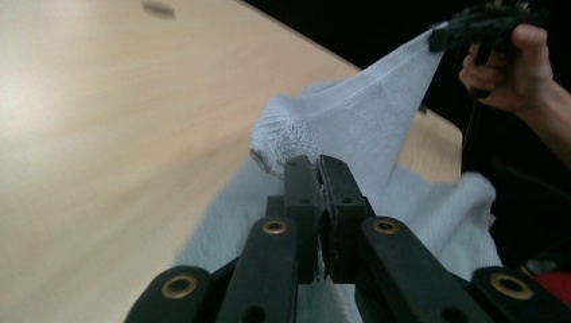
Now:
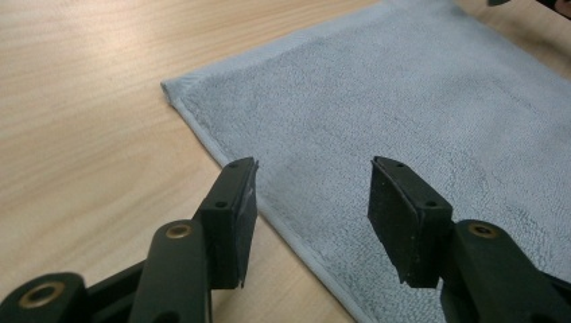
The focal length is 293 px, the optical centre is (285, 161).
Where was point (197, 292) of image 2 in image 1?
on the gripper
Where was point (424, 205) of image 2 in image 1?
on the gripper
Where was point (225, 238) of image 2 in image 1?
on the gripper
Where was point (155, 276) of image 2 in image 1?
on the gripper
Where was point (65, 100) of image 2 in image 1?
out of view
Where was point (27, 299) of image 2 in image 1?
on the gripper
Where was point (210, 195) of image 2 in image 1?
on the gripper
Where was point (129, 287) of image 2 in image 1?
on the gripper
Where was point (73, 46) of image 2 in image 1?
out of view
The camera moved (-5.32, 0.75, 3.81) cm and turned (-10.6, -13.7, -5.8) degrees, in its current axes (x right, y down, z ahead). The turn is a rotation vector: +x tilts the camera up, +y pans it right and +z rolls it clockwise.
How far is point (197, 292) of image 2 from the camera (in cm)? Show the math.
In image 1: it moves with the camera, so can't triangulate
Estimated depth ≈ 5.1 cm
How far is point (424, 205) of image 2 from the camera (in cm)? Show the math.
In image 1: it moves with the camera, so can't triangulate
Estimated depth ≈ 7.1 cm
